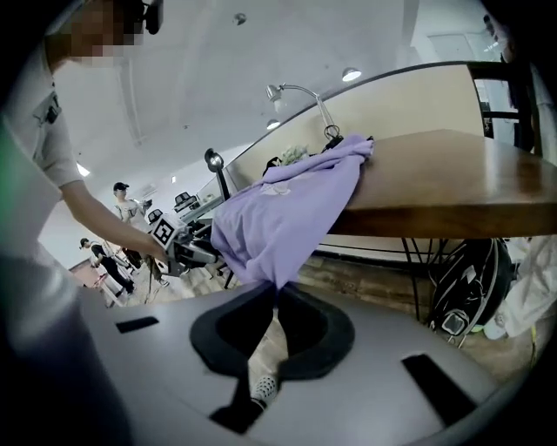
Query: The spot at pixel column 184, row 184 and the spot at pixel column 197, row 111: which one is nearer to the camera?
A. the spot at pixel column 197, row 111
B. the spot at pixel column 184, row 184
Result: A.
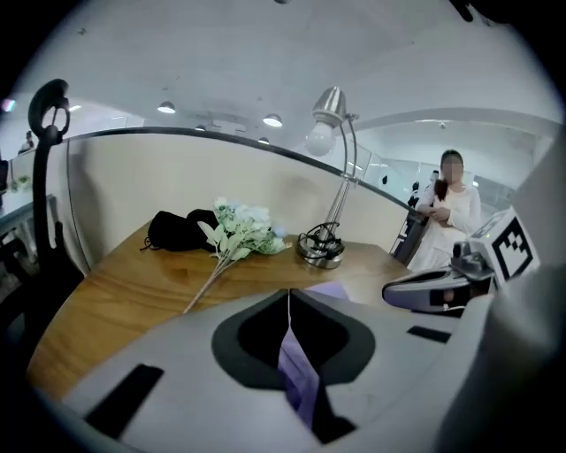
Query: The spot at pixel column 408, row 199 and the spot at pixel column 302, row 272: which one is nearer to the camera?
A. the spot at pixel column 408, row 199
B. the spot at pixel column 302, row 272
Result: B.
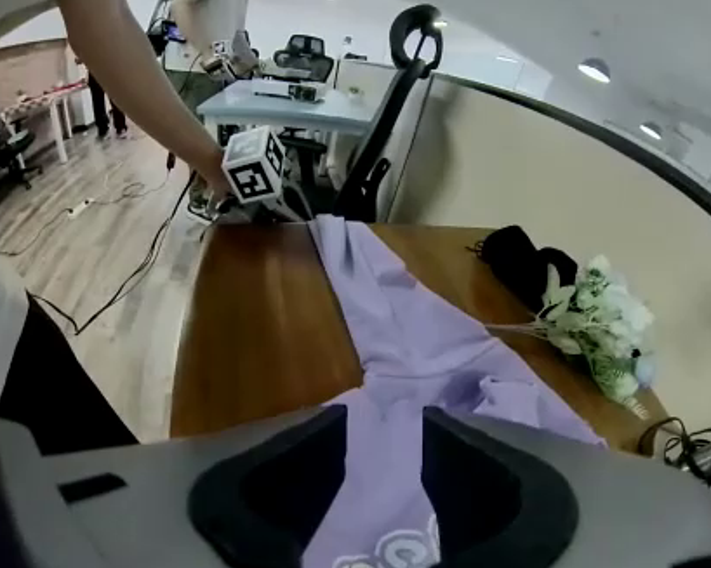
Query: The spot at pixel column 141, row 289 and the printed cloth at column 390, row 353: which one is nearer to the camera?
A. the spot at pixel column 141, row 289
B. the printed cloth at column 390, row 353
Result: B.
